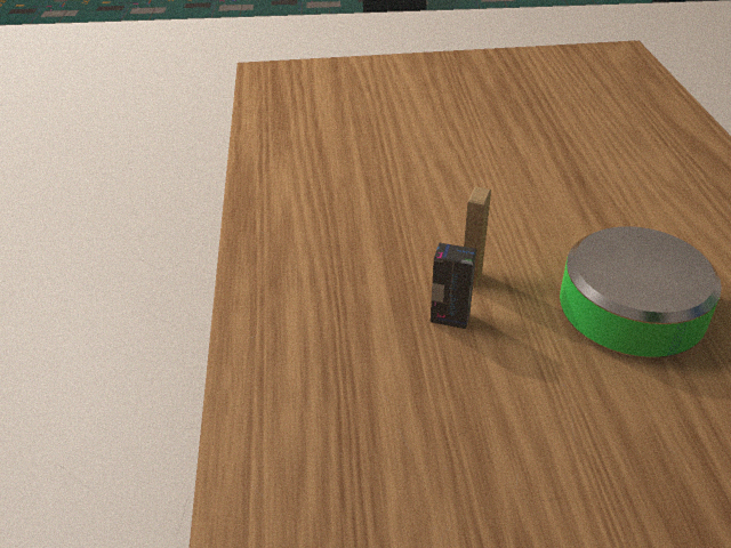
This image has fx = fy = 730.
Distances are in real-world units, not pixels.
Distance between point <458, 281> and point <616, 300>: 8.5 centimeters
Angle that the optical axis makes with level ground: 40 degrees
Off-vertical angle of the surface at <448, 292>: 0 degrees
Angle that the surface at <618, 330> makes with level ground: 90 degrees
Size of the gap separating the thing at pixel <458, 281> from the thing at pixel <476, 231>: 2.4 centimeters
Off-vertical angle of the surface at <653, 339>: 0 degrees
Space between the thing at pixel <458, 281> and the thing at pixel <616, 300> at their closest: 5.4 centimeters
